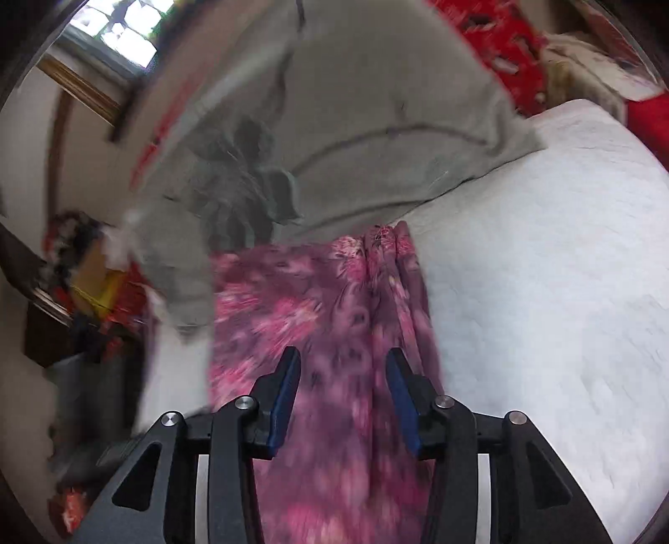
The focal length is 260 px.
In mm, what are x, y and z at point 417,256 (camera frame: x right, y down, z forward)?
(71, -27, 222)

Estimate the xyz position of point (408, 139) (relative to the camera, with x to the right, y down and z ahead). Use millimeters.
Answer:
(55, -116, 174)

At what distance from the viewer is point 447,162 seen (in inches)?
7.09

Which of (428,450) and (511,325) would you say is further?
(511,325)

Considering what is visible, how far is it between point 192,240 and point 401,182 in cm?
24.7

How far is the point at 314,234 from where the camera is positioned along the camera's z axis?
0.239m

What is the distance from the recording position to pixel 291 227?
0.238 m

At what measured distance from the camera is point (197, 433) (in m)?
0.061

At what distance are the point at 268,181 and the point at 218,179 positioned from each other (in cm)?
5.9

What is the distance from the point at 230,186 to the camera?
226 millimetres

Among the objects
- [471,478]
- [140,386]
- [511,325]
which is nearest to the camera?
[471,478]

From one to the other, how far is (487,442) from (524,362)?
10.5 cm

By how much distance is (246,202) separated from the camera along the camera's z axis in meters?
0.232

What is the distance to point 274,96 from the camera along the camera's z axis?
167 millimetres

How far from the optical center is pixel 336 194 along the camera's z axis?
21.2cm

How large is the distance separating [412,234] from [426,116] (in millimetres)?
112

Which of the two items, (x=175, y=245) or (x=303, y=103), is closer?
(x=303, y=103)
